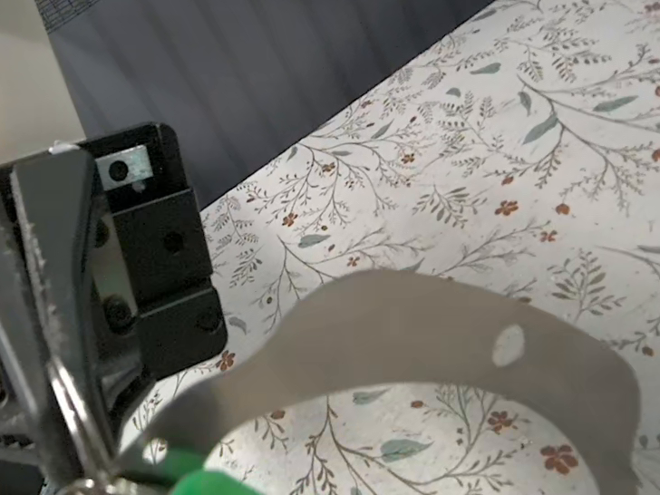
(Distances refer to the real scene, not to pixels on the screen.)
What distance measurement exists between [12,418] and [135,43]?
611 mm

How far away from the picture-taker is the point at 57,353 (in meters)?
0.10

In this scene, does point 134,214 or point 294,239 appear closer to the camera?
point 134,214

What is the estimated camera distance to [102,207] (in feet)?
0.48

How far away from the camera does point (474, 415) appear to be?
39.3 cm

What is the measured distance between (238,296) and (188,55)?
303mm

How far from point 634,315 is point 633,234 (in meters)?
0.06

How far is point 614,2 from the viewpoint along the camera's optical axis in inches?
25.34

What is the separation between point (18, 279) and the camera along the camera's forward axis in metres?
0.11

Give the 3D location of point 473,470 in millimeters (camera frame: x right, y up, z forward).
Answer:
(73, -113, 370)

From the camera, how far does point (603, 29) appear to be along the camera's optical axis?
24.46 inches

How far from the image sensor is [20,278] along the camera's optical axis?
0.356ft

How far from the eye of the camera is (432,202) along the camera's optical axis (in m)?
0.55

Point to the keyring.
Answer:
(553, 346)

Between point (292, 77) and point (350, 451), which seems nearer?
point (350, 451)

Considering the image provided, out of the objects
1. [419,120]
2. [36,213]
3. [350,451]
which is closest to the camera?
[36,213]

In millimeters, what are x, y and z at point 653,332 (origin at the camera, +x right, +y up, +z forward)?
(173, -42, 389)

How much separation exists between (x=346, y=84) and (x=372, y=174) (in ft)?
0.77
